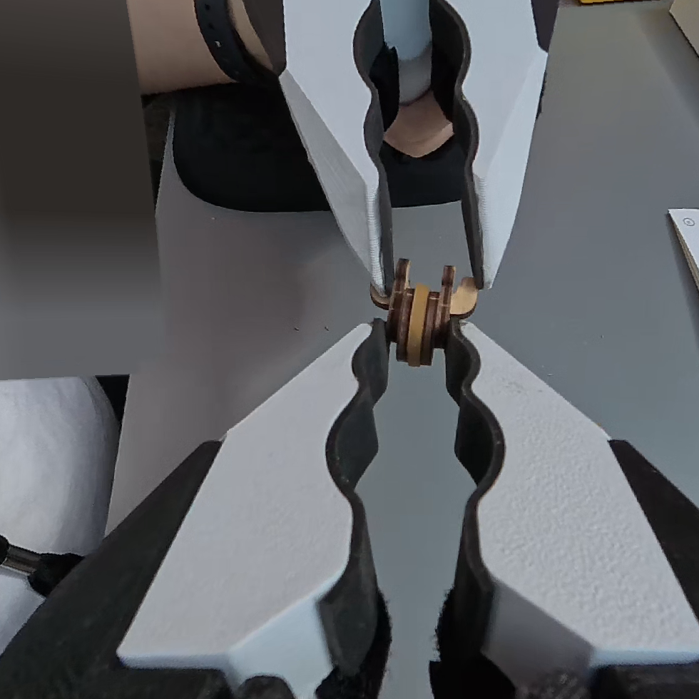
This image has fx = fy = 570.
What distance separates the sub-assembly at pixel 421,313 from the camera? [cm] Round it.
Approximately 14 centimeters.
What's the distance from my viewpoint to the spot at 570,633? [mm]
Close to 61 millimeters.
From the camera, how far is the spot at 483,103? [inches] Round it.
About 6 inches from the camera.
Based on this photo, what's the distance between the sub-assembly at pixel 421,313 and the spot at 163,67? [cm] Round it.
About 27 centimeters, straight-line.
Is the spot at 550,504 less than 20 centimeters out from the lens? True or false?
true
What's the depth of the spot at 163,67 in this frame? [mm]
Looks like 335 millimeters.
